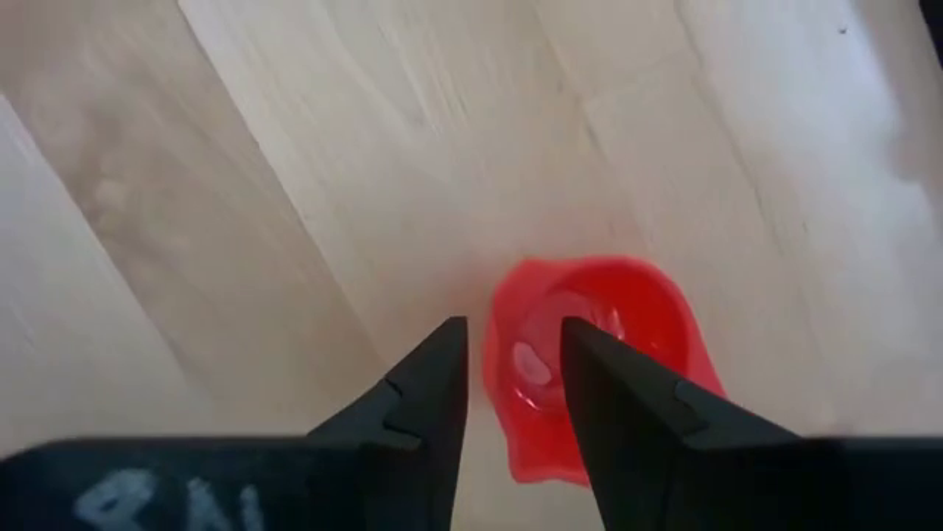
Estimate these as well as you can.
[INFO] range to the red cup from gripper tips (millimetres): 46
